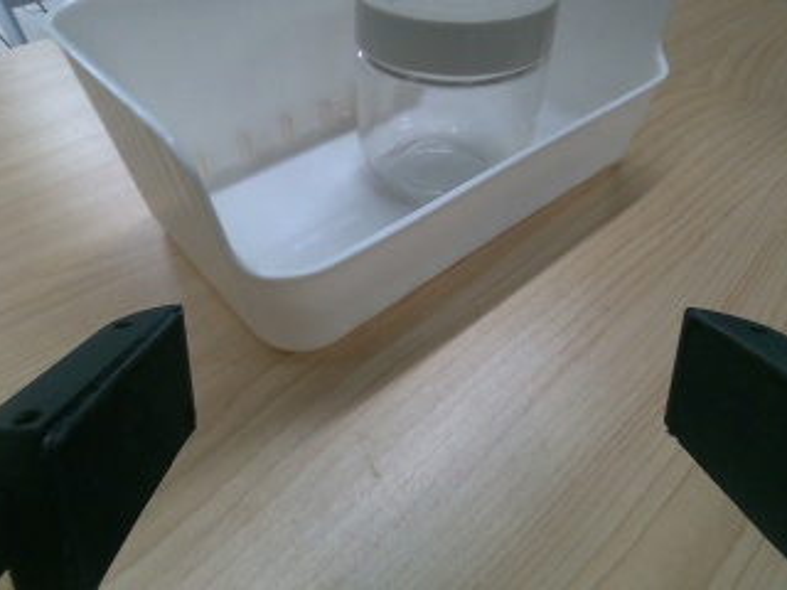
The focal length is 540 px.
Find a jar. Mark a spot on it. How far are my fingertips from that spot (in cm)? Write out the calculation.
Where the fingertips would meet: at (429, 330), depth ≈ 11.4 cm
Jar: at (453, 55), depth ≈ 18.4 cm
Forward = object depth − fingertip depth = 18.4 − 11.4 = 7.0 cm
Right of the fingertips ≈ 1.5 cm
Down from the fingertips ≈ -9.1 cm
Straight-line distance = √(forward² + right² + down²) = √(7.0² + 1.5² + (-9.1)²) = 11.6 cm
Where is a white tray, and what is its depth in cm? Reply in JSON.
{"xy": [220, 77], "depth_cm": 24.5}
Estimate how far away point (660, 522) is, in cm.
15.6
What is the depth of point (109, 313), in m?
0.217
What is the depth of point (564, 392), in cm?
18.7
